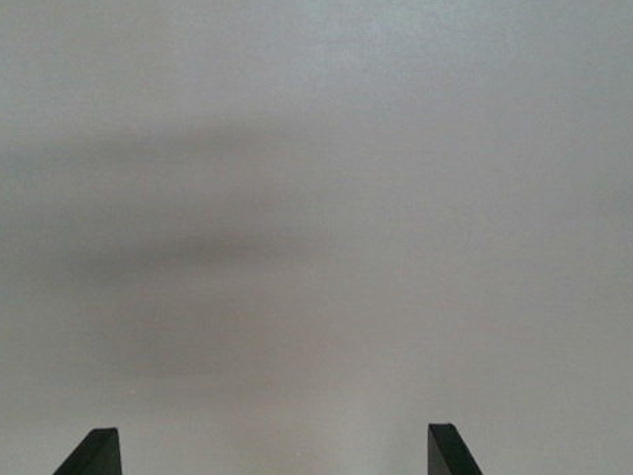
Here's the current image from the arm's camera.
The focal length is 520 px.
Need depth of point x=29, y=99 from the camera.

0.501 metres

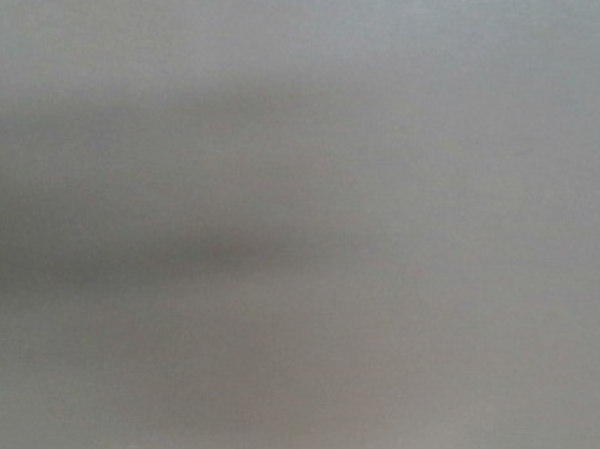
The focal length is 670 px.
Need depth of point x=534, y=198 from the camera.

0.516 metres

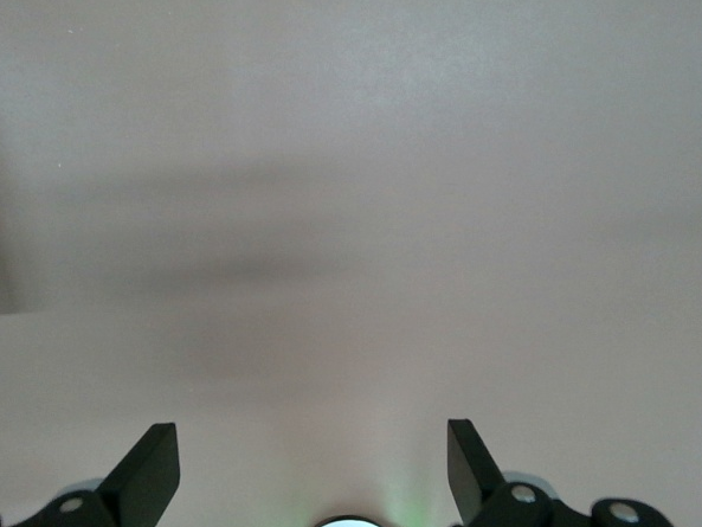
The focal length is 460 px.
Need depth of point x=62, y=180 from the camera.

0.518 metres

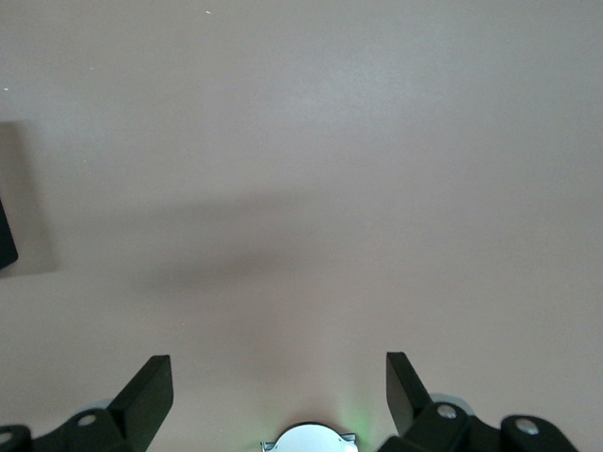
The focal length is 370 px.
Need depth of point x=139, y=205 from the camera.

0.603 metres

